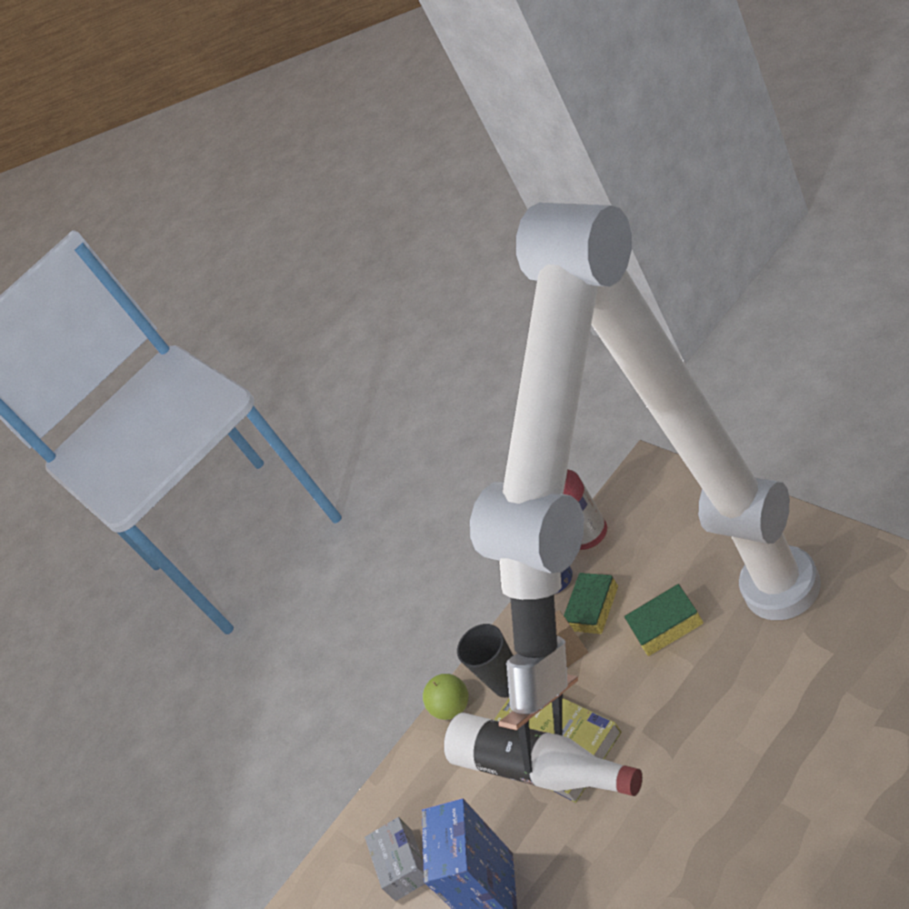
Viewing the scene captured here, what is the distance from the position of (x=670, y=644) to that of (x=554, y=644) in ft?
1.76

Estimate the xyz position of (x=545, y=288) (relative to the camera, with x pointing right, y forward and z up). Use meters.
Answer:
(0.094, 1.444, 0.172)

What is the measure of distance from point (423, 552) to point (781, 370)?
3.039 ft

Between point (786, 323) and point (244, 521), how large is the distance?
1458 mm

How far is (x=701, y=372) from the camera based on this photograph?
3.28 meters

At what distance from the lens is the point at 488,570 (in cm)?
316.6

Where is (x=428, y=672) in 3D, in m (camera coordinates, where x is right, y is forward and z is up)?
(-0.057, 3.051, -0.476)

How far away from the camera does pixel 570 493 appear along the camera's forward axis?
2.10 metres

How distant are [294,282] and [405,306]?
0.49m

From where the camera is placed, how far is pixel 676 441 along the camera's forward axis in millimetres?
1691

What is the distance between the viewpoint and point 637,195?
302.0 centimetres

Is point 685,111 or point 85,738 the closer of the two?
point 685,111

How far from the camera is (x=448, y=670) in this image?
9.940ft

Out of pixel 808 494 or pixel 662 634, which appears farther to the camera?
pixel 808 494

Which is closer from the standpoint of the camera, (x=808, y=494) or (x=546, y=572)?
(x=546, y=572)

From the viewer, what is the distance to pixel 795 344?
320.4cm

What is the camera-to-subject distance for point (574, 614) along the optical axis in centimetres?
207.3
